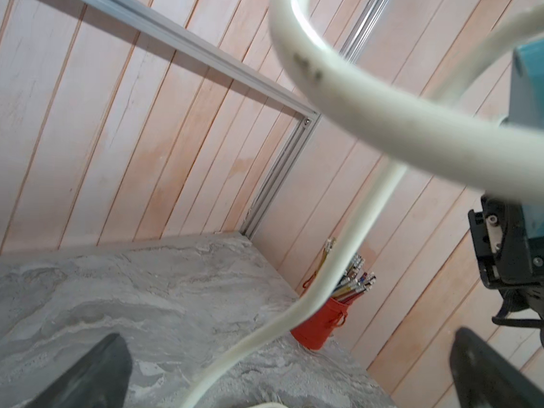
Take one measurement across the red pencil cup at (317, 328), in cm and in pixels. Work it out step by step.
Actual span ~ 11.9 cm
Edges: (300, 343), (347, 304)
Apparent span = sqrt((347 - 300)**2 + (343 - 304)**2) = 61 px
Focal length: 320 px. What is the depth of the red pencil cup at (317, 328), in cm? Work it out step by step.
Depth = focal length * actual span / apparent span = 320 * 11.9 / 61 = 62.4 cm
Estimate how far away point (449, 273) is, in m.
0.692
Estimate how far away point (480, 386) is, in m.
0.082
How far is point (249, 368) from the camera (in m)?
0.524
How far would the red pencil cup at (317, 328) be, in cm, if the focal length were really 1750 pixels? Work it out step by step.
Depth = focal length * actual span / apparent span = 1750 * 11.9 / 61 = 341.4 cm
